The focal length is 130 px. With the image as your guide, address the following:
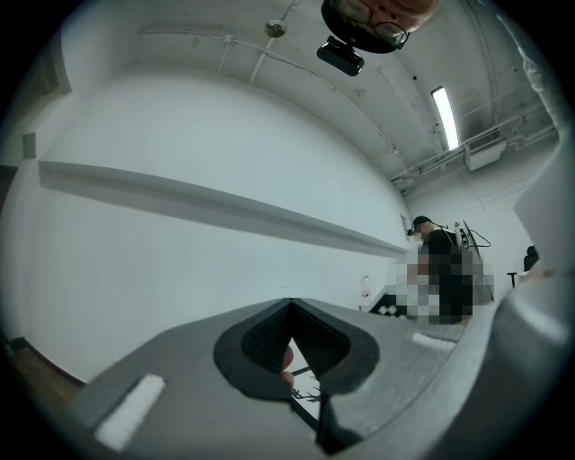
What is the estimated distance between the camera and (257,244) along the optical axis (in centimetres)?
83.2

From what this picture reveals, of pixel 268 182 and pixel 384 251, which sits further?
pixel 384 251

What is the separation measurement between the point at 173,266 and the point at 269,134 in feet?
3.72

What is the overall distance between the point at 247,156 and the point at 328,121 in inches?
59.42

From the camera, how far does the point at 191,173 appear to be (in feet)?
1.95

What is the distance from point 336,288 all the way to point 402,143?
2.73 metres

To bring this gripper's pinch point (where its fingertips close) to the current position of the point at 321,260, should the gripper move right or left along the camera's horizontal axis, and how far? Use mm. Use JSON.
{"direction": "right", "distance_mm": 245}

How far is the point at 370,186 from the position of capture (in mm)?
1688

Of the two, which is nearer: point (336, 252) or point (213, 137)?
point (213, 137)

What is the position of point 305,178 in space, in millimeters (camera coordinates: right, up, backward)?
(127, 409, -1021)

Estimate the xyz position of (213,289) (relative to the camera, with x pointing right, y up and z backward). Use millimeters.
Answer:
(-408, -319, -634)

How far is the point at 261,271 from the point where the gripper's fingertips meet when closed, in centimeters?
74.1

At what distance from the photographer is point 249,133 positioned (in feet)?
2.81

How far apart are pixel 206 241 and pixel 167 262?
0.779ft

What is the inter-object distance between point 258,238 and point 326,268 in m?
0.61

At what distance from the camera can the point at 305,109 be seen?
1.41 m

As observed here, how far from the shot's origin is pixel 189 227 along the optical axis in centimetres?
64.8

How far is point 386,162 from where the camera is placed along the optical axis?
2058mm

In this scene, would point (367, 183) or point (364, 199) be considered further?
point (367, 183)

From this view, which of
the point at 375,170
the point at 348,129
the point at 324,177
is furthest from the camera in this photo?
the point at 375,170

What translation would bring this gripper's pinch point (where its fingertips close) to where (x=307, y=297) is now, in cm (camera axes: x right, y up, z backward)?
(12.1, -43.4, -80.1)

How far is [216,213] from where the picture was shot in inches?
29.45

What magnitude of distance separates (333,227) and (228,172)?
879 millimetres

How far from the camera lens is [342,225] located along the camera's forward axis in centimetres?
109.4

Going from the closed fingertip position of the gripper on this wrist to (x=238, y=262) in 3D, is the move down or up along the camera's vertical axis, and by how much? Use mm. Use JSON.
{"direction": "down", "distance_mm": 136}

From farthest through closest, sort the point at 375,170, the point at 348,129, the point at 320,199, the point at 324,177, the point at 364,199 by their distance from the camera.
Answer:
the point at 375,170 > the point at 348,129 > the point at 364,199 > the point at 324,177 > the point at 320,199

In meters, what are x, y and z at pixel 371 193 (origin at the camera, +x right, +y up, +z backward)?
(1.101, 0.495, -1.635)
